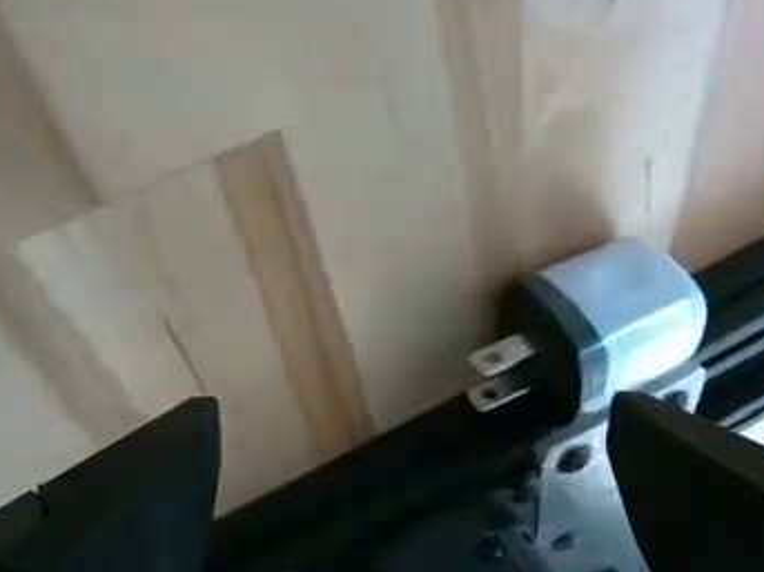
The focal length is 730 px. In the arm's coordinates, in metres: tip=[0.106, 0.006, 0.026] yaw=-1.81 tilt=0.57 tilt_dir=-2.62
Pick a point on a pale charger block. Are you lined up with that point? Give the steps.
Pale charger block: at (615, 328)
Going straight down, the gripper lands at: (330, 264)
Error right in the picture ≈ 0.054 m
Error up in the picture ≈ -0.018 m
Picture right, in the arm's axes = (cos(yaw), sin(yaw)) = (cos(-1.81), sin(-1.81)) = (-0.237, -0.972)
Picture up, in the arm's axes = (-sin(yaw), cos(yaw)) = (0.972, -0.237)
Move = error right * picture right + error up * picture up = 0.054 * (-0.237, -0.972) + (-0.018) * (0.972, -0.237) = (-0.030, -0.048) m
Goal = tip + move = (0.106, 0.006) + (-0.030, -0.048) = (0.076, -0.042) m
Length of the move = sqrt((-0.030)^2 + (-0.048)^2) = 0.057 m
Lined up (within 0.02 m)? 0.057 >= 0.02, so no
